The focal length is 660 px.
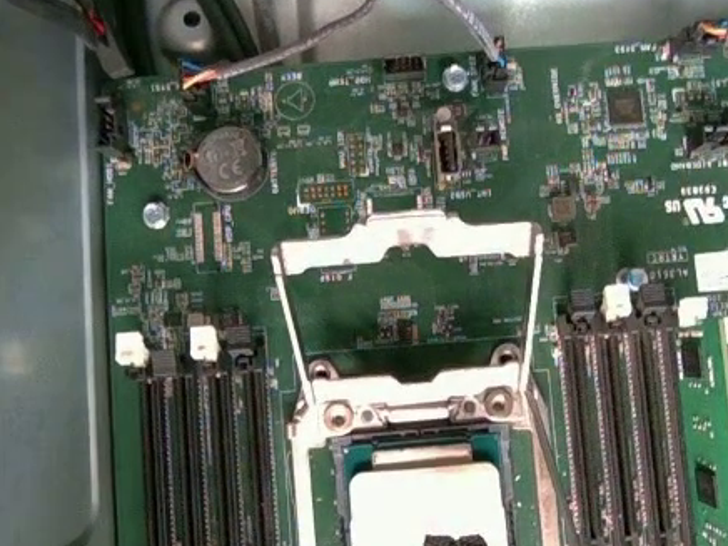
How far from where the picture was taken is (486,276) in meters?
0.20

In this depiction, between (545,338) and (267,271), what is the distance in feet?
0.28

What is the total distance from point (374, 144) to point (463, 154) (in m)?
0.03

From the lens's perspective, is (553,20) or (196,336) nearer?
(196,336)

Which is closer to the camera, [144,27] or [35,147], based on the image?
[35,147]

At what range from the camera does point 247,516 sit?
193 mm

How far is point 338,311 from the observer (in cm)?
20.0

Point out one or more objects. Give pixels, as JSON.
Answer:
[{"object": "cpu cover", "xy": [411, 241]}]

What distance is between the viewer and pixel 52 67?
191 mm

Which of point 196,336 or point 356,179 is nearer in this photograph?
point 196,336

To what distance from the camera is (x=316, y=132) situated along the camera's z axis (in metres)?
0.21

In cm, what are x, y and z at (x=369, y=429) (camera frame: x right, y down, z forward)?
(0.2, 4.5, 19.0)

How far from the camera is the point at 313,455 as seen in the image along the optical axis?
0.638 feet

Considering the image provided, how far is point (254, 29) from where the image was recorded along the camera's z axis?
230mm

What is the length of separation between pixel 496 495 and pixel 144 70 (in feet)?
0.57

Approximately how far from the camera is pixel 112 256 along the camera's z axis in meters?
0.21

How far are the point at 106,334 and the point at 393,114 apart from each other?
0.11 m

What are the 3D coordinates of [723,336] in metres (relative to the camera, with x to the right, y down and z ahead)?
(0.092, 0.016, 0.161)
